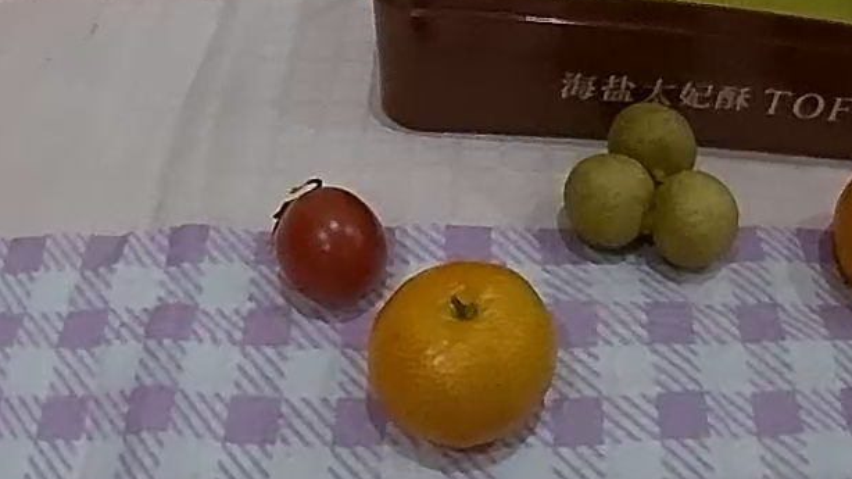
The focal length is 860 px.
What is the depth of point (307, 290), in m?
0.210
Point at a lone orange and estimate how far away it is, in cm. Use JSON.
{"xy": [462, 356], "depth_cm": 17.5}
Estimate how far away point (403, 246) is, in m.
0.229
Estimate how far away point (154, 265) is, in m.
0.230
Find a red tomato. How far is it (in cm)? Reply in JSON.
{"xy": [326, 240], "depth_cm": 20.5}
